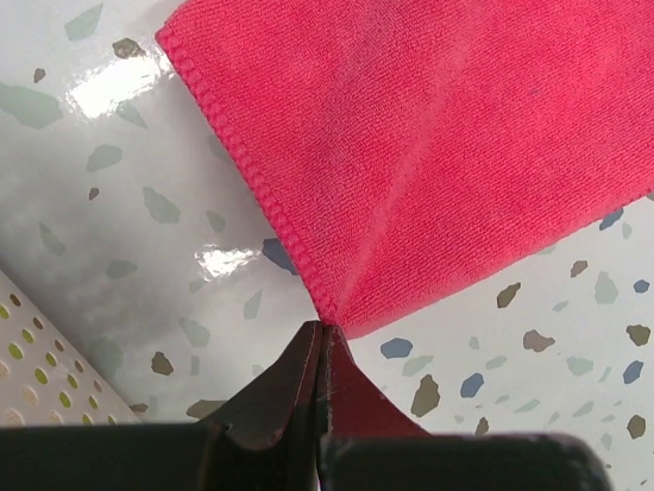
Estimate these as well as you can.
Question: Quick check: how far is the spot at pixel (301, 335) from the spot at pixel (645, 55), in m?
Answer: About 0.169 m.

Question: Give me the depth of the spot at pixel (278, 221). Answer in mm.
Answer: About 160 mm from the camera.

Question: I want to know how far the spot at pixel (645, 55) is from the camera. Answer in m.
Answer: Estimated at 0.173 m.

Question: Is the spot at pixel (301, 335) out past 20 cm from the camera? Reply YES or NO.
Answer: NO

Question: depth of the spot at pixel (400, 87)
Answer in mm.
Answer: Approximately 160 mm.

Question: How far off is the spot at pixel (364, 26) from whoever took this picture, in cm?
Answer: Approximately 15.9 cm.

